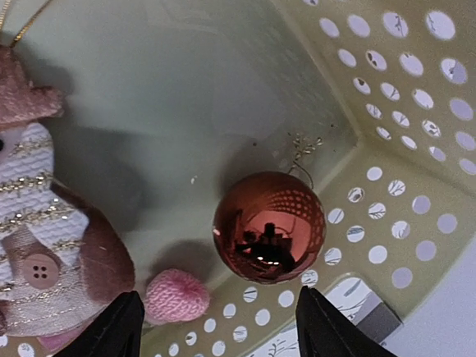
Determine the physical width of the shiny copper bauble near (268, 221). Approximately 4.4 cm
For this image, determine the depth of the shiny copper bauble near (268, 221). Approximately 9.9 cm
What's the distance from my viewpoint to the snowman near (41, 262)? Approximately 8.4 cm
